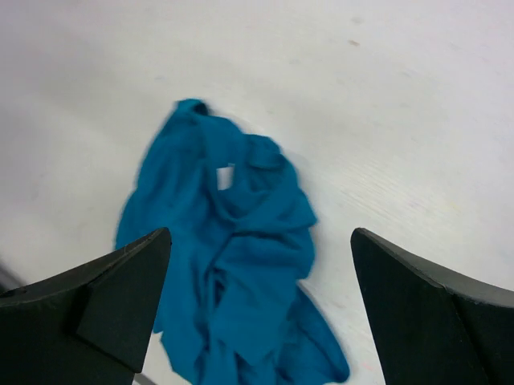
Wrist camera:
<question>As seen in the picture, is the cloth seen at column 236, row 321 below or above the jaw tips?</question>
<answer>below</answer>
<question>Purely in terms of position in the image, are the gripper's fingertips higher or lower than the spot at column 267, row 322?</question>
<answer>higher</answer>
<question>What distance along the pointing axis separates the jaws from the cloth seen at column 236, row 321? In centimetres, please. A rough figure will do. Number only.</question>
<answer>2</answer>
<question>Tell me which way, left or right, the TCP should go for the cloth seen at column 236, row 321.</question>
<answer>left</answer>
